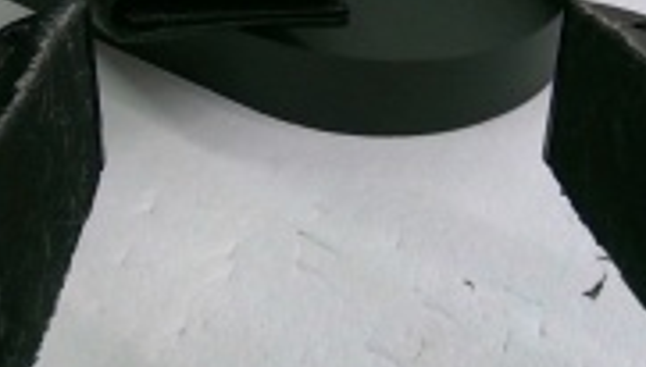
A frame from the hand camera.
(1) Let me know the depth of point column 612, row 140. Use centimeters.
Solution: 9.8 centimeters
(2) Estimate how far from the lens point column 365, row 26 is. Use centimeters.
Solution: 28.6 centimeters
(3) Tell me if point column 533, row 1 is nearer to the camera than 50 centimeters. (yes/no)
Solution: yes
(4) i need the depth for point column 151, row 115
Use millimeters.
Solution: 247 millimeters
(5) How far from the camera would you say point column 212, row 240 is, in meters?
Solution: 0.212 meters
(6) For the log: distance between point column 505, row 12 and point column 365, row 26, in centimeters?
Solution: 5.4 centimeters
